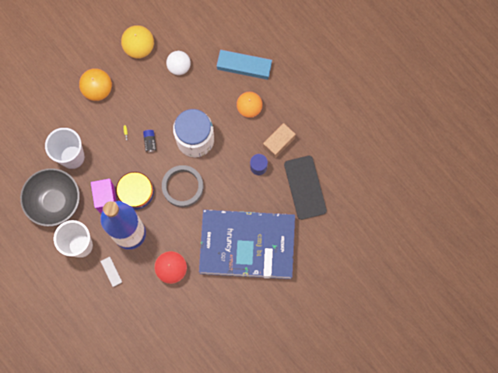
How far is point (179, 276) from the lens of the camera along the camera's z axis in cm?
203.2

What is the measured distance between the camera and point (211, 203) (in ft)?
6.96

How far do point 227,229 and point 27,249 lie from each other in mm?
467

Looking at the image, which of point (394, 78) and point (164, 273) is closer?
point (164, 273)

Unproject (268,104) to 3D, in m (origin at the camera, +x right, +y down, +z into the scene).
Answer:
(0.046, -0.197, 2.174)

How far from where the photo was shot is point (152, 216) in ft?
6.94

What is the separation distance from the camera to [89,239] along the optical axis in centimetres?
200.8

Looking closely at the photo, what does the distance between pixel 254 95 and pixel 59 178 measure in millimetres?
496

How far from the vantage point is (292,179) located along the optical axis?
83.66 inches

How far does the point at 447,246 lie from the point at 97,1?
103.1 centimetres

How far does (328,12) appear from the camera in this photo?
2226 mm

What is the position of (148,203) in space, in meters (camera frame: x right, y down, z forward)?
(-0.235, 0.041, 2.111)

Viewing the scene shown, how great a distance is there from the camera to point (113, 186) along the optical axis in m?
2.13

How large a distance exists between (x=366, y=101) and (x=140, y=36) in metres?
0.56

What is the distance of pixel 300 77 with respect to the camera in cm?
218.9

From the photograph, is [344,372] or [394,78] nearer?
[344,372]
